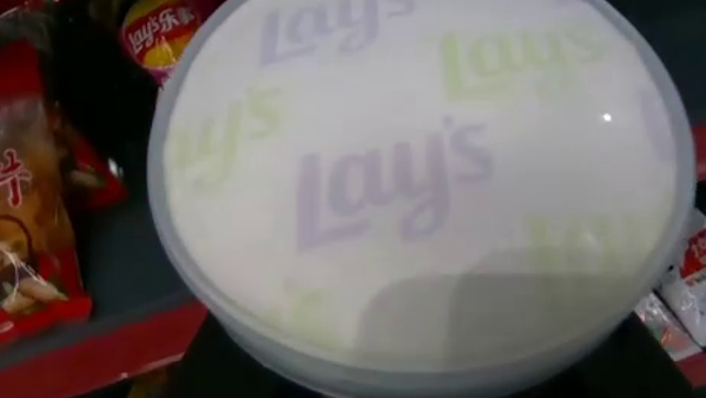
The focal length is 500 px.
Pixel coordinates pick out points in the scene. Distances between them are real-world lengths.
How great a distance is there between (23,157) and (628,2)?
23.32 inches

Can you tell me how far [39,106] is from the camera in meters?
0.478

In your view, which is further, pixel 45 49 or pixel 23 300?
pixel 45 49

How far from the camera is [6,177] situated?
432mm

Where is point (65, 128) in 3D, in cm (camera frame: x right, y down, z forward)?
(-29.7, -7.3, 51.9)

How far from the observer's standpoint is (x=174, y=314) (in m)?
0.371

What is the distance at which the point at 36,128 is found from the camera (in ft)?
1.537

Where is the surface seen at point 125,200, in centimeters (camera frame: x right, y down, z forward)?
(-23.1, 0.2, 51.0)

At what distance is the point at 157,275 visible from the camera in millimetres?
407

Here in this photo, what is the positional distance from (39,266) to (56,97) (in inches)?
8.22

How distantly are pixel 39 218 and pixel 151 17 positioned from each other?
205 mm

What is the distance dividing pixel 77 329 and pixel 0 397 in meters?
0.080

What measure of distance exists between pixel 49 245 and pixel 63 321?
0.069 meters

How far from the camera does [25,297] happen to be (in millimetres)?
397

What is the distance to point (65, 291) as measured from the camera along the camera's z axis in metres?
0.403

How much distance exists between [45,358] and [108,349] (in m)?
0.050

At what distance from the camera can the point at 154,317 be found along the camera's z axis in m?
0.373

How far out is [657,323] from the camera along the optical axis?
64.8cm

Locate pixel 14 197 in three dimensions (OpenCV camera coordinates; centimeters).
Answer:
(-28.6, -0.1, 42.6)
